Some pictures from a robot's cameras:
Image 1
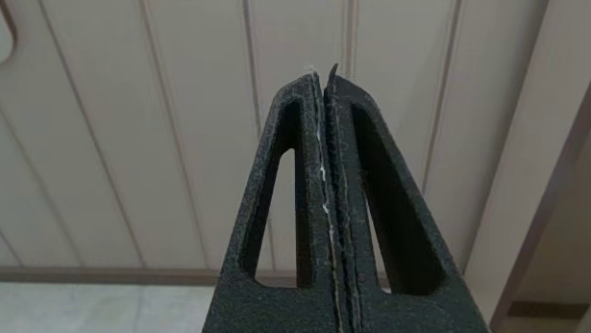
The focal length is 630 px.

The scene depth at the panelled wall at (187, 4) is 66.7 cm.
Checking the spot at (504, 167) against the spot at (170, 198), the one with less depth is the spot at (504, 167).
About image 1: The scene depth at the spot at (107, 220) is 97.9 cm.
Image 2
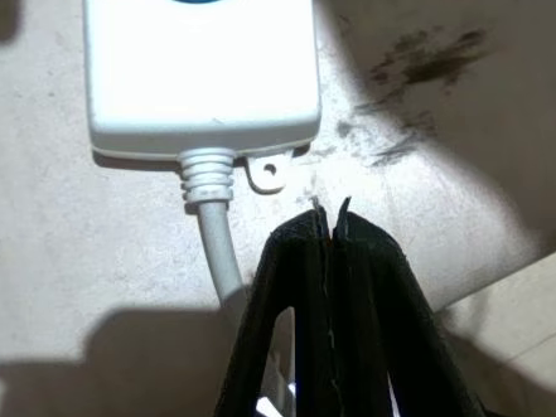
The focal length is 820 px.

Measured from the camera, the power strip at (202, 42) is 19.4 cm away.
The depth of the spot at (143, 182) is 22.1 cm.
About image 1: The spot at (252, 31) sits 69.5 cm from the camera.
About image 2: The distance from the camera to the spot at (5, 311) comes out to 21.2 cm.
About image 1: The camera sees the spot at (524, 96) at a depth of 72.7 cm.
